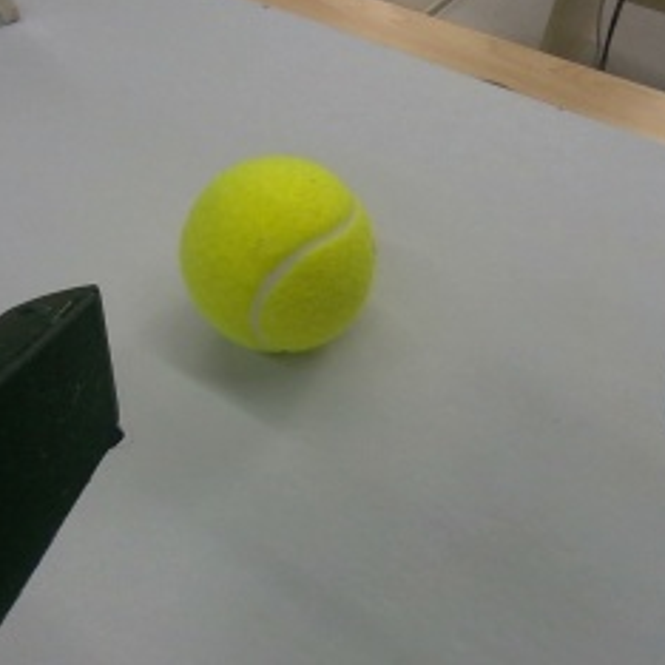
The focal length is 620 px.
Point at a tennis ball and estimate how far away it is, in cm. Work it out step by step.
Location: (277, 251)
Edges: (180, 254), (373, 254)
Apparent size = 373 − 180 = 193 px
Actual size ≈ 6.3 cm
Depth = focal length × actual size / apparent size = 620 × 6.3 / 193 = 20.2 cm
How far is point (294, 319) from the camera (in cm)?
19.4
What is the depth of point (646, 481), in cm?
20.8
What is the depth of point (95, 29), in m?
0.363
